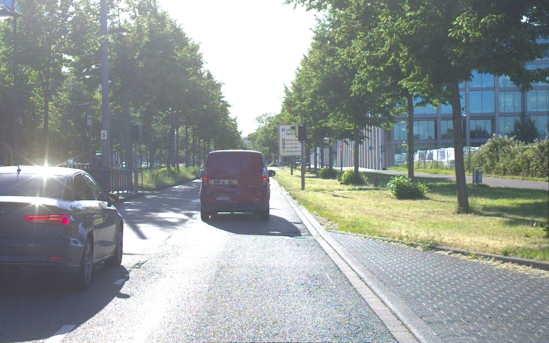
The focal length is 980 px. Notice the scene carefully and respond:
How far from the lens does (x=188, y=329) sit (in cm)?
909

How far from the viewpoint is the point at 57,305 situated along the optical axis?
34.1 ft

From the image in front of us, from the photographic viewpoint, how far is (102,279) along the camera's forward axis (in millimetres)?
12775

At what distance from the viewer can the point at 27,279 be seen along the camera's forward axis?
9.79 metres

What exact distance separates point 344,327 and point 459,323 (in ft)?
3.47

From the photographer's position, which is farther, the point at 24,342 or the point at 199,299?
the point at 199,299

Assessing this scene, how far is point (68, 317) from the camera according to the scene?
9509 millimetres

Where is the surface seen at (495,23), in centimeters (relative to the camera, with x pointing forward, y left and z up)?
(1776, -404, 261)

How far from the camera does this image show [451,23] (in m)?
27.7

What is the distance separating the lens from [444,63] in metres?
28.8

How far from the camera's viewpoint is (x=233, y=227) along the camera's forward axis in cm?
2300

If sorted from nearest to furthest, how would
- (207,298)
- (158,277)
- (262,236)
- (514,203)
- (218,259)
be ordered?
(207,298) < (158,277) < (218,259) < (262,236) < (514,203)

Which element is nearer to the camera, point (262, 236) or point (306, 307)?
point (306, 307)

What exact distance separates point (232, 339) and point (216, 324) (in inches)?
32.8

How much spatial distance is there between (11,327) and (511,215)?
19740 mm

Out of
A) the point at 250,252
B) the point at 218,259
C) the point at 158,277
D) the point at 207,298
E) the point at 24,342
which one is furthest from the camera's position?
the point at 250,252

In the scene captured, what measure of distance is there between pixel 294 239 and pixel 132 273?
23.5 ft

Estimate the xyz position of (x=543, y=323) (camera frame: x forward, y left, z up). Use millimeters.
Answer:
(8836, -2444, -1392)

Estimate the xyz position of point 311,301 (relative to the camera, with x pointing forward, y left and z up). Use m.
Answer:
(10.86, -0.43, -1.47)

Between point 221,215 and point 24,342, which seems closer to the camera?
point 24,342

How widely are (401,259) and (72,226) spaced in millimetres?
6222

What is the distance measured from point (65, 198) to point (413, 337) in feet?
13.8

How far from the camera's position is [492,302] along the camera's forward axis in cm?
1012
